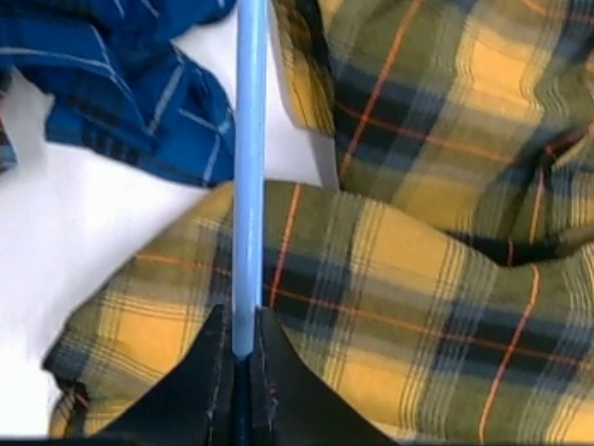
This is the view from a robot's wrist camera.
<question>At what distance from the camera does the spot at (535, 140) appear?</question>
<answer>15.6 inches</answer>
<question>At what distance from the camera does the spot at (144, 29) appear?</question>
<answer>15.9 inches</answer>
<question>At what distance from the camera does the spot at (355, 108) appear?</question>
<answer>14.7 inches</answer>
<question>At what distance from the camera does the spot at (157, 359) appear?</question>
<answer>14.7 inches</answer>
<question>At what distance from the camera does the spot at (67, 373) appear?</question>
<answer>14.1 inches</answer>
